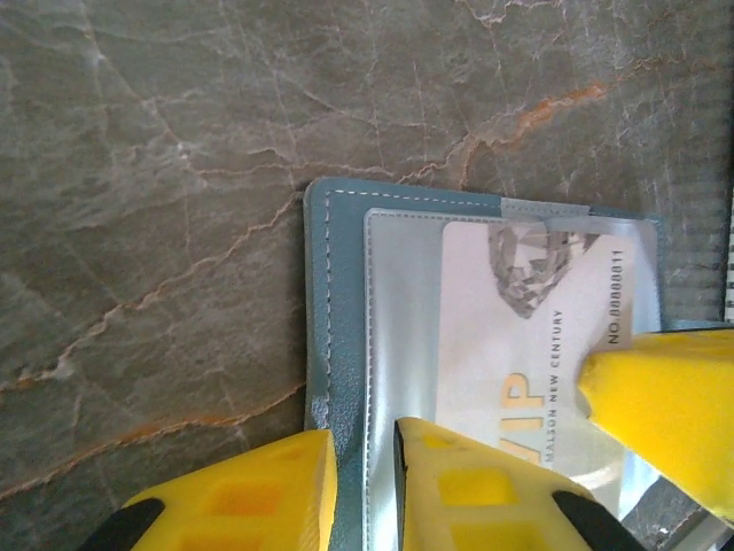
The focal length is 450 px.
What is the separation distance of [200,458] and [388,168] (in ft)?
0.230

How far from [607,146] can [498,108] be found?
0.201 feet

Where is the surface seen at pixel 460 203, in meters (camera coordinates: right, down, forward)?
(0.024, -0.018, 0.109)

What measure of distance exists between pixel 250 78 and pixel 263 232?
2.8 cm

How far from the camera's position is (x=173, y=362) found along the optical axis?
7.7cm

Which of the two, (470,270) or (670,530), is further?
(670,530)

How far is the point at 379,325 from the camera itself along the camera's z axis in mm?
95

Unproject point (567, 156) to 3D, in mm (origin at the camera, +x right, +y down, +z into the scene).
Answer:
(66, -39, 145)

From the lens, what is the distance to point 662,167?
187 mm

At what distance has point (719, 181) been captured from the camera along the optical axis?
22.7 cm

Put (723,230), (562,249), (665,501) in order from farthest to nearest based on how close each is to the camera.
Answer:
(723,230), (665,501), (562,249)

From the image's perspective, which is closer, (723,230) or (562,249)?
(562,249)

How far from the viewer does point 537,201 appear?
0.447 feet

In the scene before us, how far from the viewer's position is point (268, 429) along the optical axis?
88 mm

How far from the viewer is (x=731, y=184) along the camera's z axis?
0.237 m

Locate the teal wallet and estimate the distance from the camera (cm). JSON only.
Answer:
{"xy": [333, 344], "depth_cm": 9.0}

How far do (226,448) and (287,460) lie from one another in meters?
0.016

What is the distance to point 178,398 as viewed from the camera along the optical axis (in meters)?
0.077
